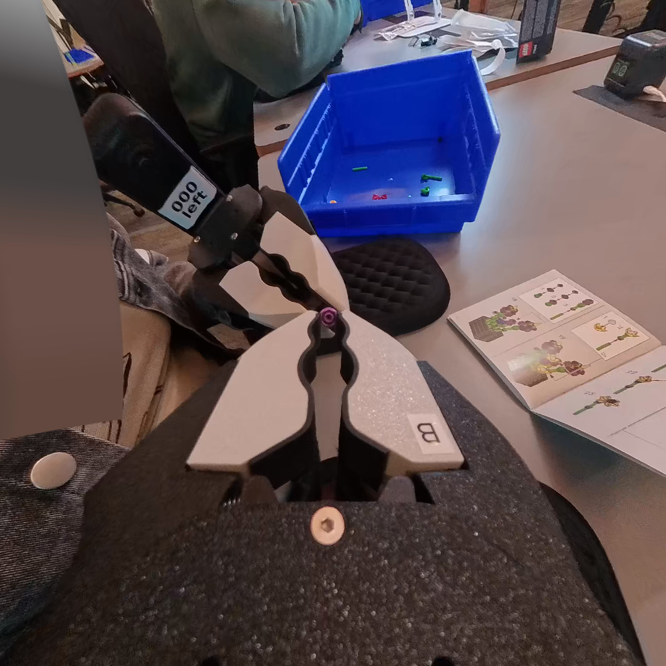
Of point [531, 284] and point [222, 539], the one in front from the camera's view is point [222, 539].
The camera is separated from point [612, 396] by 18 centimetres.
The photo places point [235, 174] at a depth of 85 centimetres.
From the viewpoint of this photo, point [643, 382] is 19 centimetres away.
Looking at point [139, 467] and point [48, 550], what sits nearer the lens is point [139, 467].
